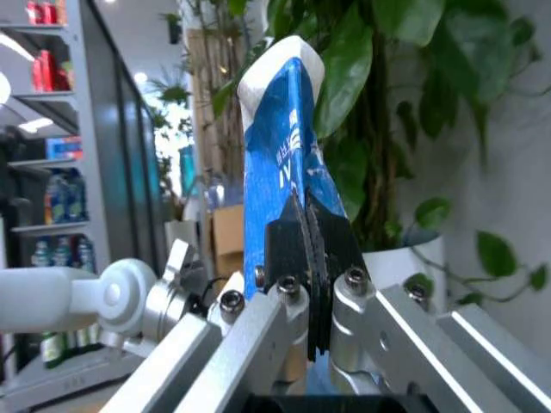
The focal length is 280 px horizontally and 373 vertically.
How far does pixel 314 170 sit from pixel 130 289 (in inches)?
16.76

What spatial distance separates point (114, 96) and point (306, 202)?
190.1 centimetres

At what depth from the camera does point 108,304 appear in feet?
1.526

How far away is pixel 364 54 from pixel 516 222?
0.680m

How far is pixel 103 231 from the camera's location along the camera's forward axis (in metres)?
1.376

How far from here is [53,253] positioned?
4.767 ft

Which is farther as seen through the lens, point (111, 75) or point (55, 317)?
point (111, 75)

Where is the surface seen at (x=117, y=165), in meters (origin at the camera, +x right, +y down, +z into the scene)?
(-0.940, -0.191, 1.659)

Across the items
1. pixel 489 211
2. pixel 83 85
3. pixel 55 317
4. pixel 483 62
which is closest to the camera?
pixel 55 317

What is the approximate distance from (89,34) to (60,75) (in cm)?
21.9

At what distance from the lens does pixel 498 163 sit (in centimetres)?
85.3

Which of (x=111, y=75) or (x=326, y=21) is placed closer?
(x=326, y=21)

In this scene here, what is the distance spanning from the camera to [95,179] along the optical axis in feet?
4.327

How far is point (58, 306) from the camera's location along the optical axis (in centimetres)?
45.9

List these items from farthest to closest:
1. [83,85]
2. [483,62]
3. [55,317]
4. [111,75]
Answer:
[111,75] → [83,85] → [483,62] → [55,317]

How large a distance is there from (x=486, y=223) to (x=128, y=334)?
3.460 ft

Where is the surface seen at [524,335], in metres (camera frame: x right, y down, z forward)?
(0.754, 0.287, 0.827)

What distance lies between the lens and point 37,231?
141.7 cm

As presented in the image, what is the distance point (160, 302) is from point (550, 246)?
3.242 feet

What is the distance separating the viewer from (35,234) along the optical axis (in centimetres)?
142.9

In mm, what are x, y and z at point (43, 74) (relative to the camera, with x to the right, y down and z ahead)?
(-1074, -466, 1277)

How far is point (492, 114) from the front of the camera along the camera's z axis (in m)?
0.852
